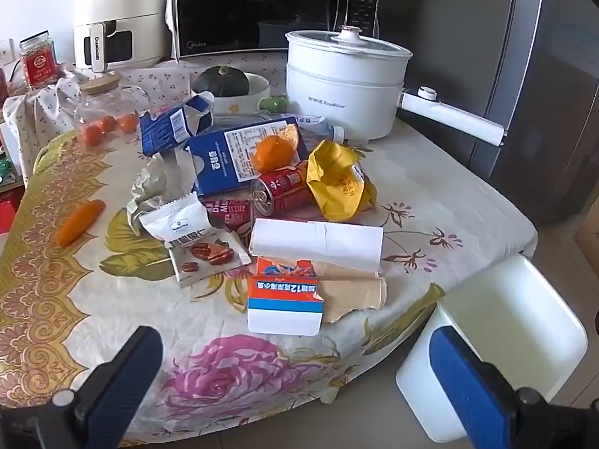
Input: So the gripper opens to 10 cm. Is the yellow wrapper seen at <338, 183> too wide for it? Write 1 for yes and 0 for no.
Output: 0
Input: the spot where the yellow wrapper seen at <338, 183> is: what camera-relative move (left/right, up/down, forward/back) gets the red can seen at <281, 190> there? Use centimetres.
Output: right 6.7; up 1.1; forward 1.4
